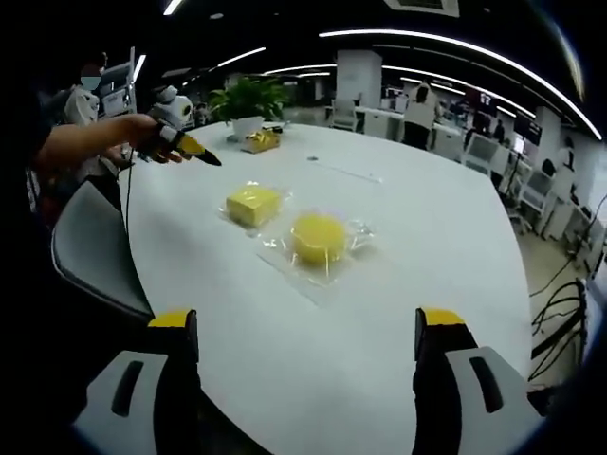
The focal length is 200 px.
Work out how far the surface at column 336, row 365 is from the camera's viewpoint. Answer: 0.169m
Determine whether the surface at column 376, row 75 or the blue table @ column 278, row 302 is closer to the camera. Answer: I'd need a view that shows the blue table, and this one doesn't.
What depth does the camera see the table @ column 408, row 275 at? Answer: 0.262m
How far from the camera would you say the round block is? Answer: 0.279m
